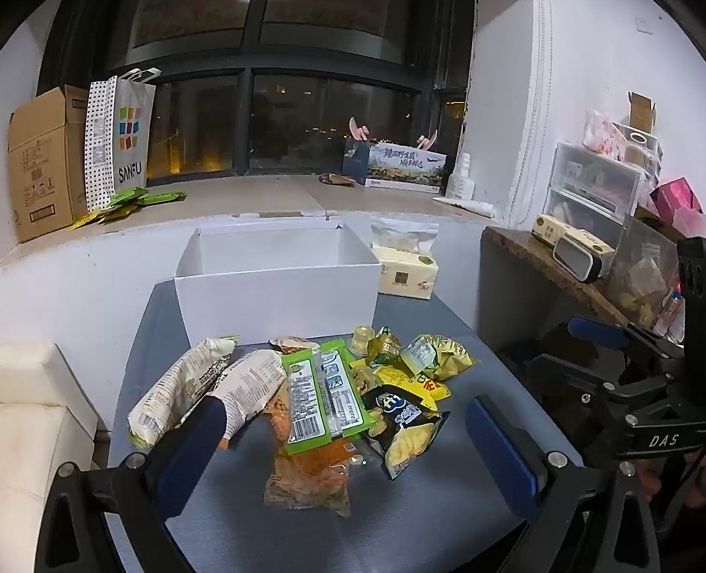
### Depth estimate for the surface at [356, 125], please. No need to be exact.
Roughly 101 centimeters from the viewpoint.

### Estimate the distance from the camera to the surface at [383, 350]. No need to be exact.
Its depth is about 37 centimeters.

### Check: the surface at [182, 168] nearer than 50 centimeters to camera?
No.

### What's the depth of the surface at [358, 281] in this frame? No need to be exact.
Depth: 40 centimeters.

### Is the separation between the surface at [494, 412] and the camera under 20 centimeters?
Yes.

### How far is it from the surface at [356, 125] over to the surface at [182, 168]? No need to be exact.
The distance is about 67 centimeters.

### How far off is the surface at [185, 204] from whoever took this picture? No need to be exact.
About 59 centimeters from the camera.

